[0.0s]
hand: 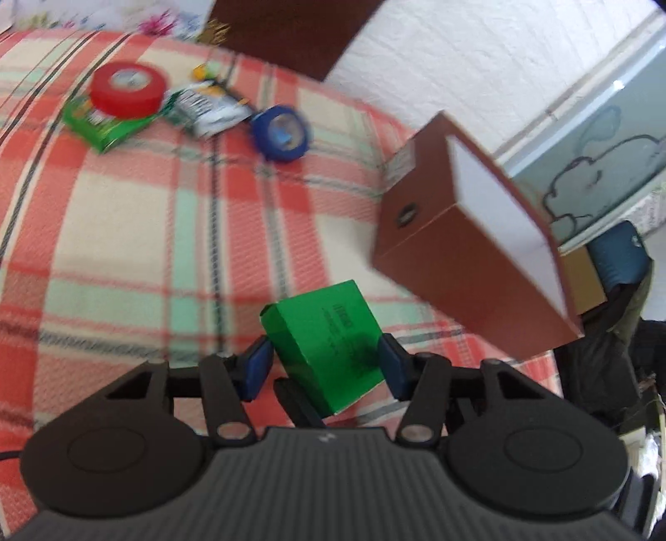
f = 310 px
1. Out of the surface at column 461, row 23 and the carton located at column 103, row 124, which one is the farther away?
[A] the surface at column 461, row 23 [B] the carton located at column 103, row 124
A
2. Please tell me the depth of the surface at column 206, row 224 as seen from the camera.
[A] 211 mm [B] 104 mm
A
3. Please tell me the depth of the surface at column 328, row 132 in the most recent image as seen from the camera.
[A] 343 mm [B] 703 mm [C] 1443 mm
A
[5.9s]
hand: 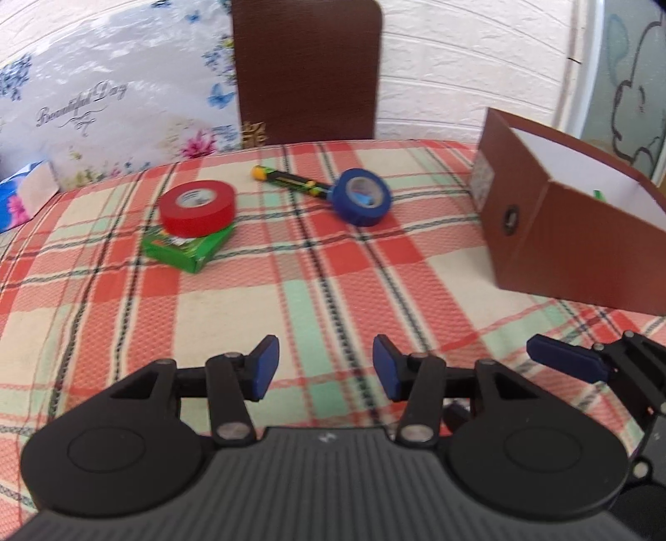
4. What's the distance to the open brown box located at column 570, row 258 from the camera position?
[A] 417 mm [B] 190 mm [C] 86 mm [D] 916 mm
B
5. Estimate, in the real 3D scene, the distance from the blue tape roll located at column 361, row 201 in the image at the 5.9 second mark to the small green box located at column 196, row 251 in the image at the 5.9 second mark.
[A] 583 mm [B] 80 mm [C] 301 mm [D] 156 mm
D
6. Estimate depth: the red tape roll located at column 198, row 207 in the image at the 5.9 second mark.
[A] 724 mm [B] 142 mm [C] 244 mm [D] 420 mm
C
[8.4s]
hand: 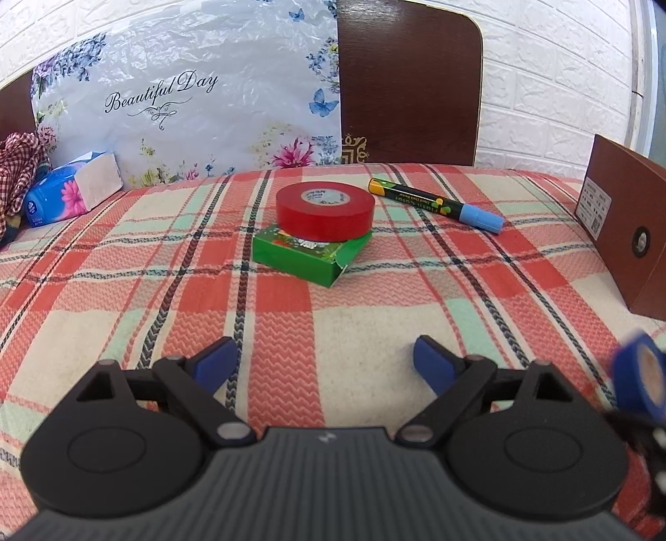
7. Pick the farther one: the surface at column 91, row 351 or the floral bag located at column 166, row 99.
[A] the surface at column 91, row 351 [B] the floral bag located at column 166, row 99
B
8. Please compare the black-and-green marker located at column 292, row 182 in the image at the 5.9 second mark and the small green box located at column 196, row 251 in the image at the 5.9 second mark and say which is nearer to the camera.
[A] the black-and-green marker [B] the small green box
B
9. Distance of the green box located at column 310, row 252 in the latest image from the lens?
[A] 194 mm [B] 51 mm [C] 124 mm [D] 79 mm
A
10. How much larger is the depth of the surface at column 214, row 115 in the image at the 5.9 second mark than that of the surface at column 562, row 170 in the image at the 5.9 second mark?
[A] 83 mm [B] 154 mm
A
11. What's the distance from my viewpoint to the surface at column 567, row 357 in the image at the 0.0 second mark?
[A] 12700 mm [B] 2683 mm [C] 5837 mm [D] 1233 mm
D
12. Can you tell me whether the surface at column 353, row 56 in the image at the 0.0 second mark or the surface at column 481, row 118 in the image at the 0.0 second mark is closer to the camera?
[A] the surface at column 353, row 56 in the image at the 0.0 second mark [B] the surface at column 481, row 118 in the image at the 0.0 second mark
A
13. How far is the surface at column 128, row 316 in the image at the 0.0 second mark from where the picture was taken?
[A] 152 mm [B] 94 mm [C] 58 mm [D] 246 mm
A
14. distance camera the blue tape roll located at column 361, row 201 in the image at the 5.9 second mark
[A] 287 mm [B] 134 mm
A
